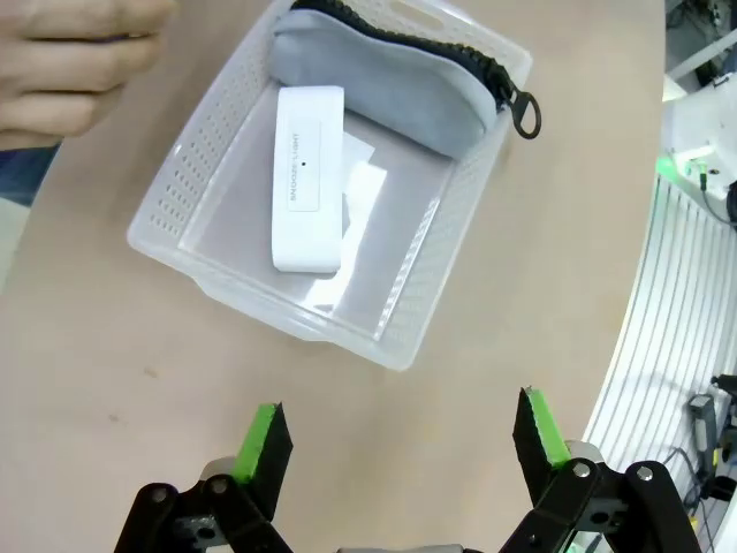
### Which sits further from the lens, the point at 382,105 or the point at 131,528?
The point at 382,105

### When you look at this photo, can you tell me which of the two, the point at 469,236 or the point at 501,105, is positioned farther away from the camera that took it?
The point at 469,236

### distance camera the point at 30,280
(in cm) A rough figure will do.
Roughly 30 centimeters

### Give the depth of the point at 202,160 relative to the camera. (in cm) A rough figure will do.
Roughly 27 centimeters

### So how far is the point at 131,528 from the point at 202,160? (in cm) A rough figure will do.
Roughly 25 centimeters

